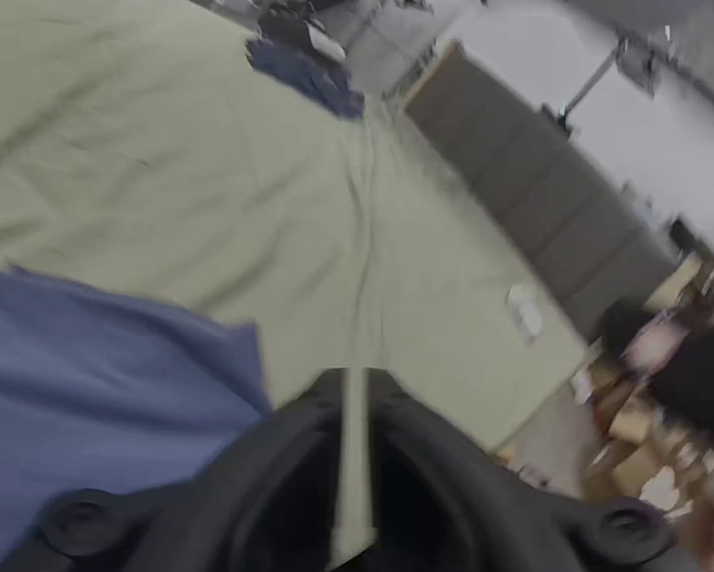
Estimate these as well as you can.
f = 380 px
- real distance the spot at pixel (58, 39) to the spot at pixel (131, 361): 0.45 meters
- camera depth of the spot at pixel (119, 460): 0.17 meters
- nearest to cam (the spot at pixel (58, 39)|the spot at pixel (131, 361)): The spot at pixel (131, 361)
